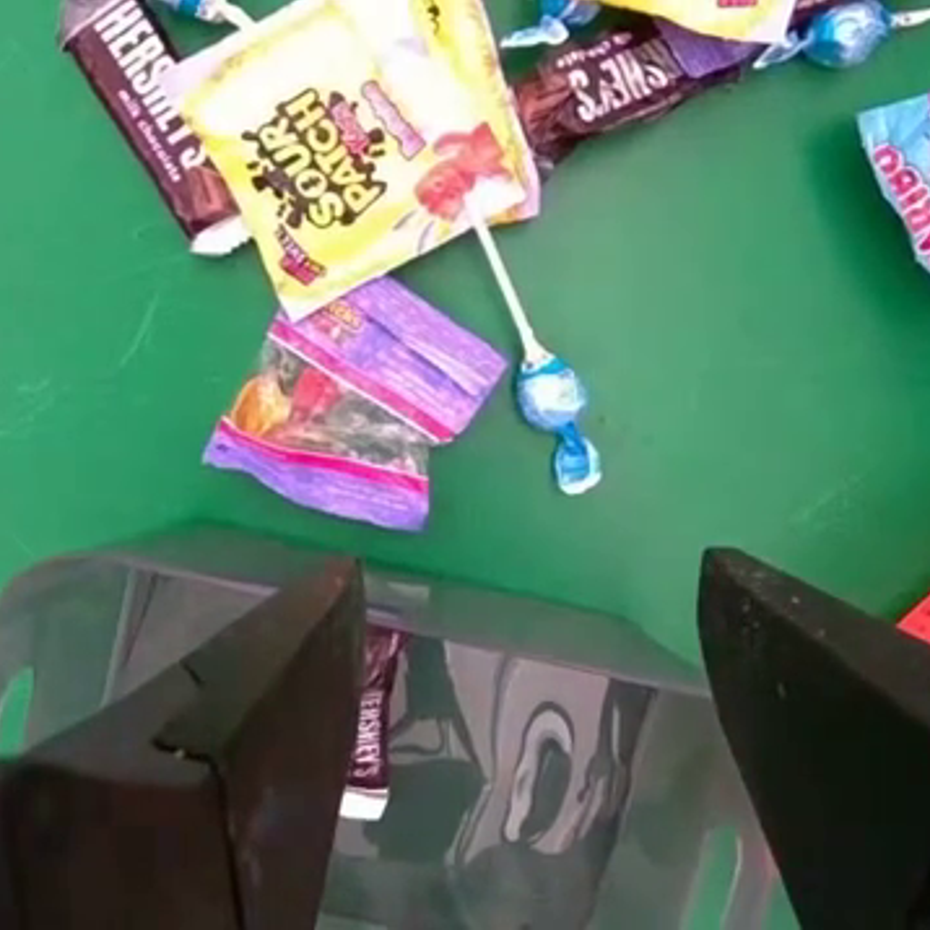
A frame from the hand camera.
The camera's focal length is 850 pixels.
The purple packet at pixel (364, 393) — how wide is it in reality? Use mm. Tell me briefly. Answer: Measured across, the purple packet at pixel (364, 393) comes to 60 mm.
